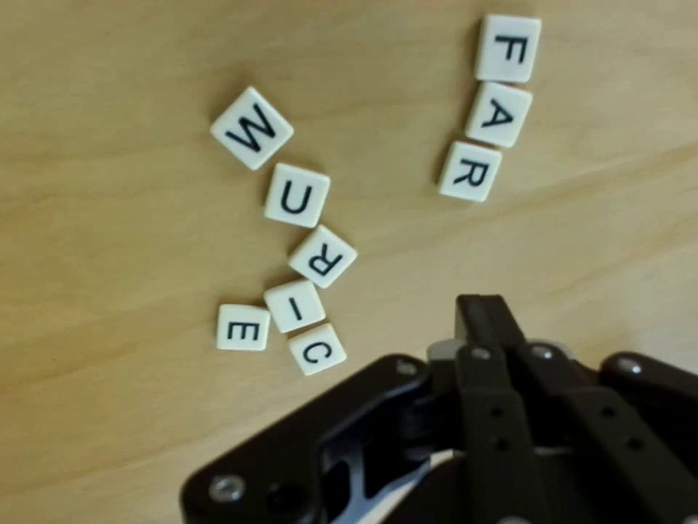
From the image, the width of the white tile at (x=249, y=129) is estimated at 1.9 cm.
